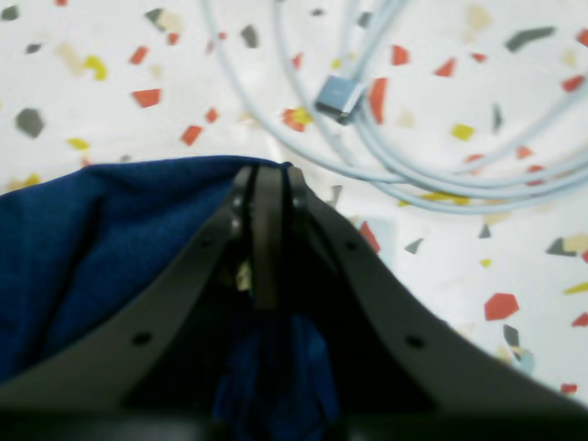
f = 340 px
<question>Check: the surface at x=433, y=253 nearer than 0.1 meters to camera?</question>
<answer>no</answer>
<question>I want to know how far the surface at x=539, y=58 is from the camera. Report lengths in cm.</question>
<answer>13.8 centimeters</answer>
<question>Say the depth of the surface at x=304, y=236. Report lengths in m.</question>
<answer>0.092 meters</answer>
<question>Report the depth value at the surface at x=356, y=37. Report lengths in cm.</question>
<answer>14.0 centimeters</answer>
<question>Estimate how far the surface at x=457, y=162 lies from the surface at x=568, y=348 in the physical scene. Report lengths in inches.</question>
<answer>3.6 inches</answer>
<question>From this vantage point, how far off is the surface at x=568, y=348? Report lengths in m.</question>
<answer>0.147 meters</answer>
